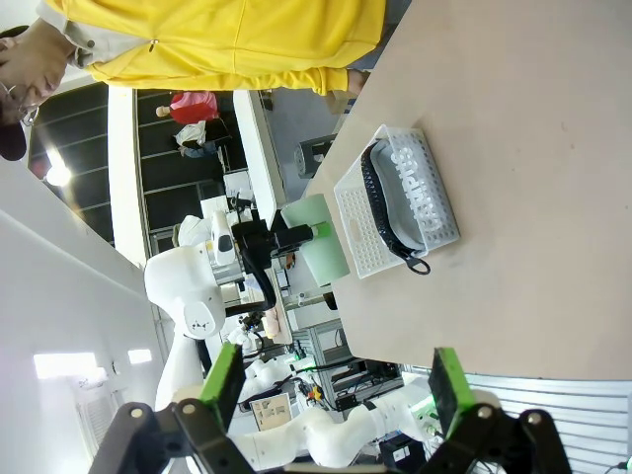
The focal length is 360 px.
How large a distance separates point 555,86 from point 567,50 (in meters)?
0.046

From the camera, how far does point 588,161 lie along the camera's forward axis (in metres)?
0.286

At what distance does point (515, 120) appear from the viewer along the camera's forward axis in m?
0.363

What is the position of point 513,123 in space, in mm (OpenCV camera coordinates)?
(244, -150, 370)

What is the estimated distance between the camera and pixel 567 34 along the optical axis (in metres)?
0.250

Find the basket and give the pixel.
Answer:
[368,226]

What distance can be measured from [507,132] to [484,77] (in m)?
0.080

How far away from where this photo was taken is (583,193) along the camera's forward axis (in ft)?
0.985

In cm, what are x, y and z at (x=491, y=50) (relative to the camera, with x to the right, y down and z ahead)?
(22.6, -24.7, 36.5)

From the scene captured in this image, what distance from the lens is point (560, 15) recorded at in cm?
24.5

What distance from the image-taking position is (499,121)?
0.387m

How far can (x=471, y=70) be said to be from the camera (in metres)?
0.408

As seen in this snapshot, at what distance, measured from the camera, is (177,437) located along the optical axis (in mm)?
92

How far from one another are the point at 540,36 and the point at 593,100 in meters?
0.095
